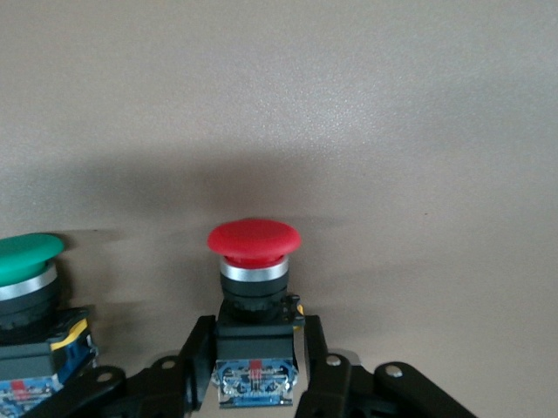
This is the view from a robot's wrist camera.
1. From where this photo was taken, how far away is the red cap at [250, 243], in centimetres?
14.1
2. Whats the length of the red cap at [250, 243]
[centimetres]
4.0
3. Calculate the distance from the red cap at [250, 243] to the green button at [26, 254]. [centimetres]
9.6
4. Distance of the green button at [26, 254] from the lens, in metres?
0.142
